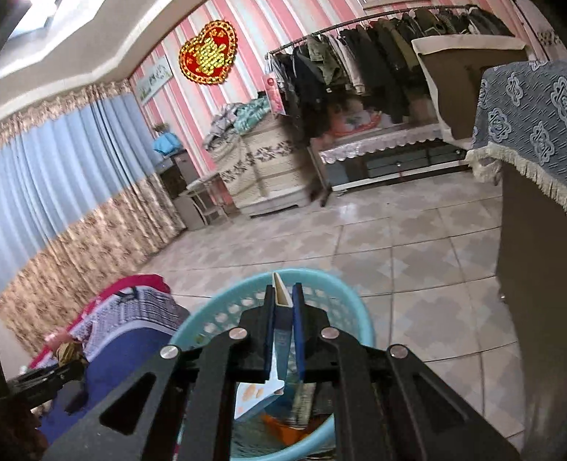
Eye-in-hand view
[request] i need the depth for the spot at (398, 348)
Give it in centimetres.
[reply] Around 6.3cm
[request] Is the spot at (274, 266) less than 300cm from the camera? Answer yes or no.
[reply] Yes
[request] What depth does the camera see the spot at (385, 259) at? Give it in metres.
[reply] Around 0.970m
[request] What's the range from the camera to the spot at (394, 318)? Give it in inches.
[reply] Around 26.8in
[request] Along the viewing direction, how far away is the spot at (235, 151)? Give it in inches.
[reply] Around 73.6in
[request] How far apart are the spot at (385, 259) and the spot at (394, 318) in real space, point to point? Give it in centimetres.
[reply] Around 34.8cm
